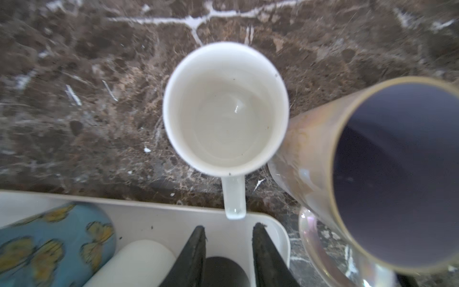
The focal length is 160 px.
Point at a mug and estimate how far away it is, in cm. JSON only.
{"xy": [365, 159], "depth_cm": 14.2}
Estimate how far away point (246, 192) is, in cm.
18.9
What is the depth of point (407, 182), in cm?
10.9
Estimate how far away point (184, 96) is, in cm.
11.2
